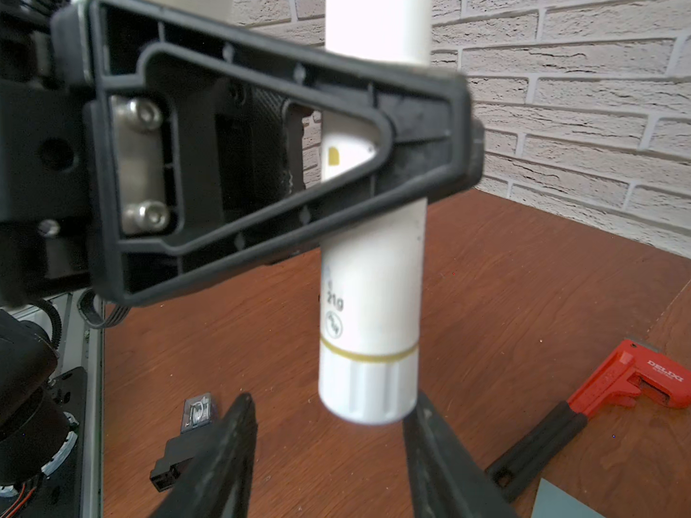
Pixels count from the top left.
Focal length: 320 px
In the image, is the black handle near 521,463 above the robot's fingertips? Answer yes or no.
No.
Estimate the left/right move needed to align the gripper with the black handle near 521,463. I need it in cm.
Approximately 15 cm to the right.
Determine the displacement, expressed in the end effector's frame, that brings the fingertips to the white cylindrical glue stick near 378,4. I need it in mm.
The gripper should go 11 mm to the right, 95 mm up and 11 mm forward.
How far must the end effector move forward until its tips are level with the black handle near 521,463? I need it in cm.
Still 8 cm.
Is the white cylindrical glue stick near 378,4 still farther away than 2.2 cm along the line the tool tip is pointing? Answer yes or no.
No
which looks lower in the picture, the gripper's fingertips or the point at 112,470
The point at 112,470 is lower in the picture.
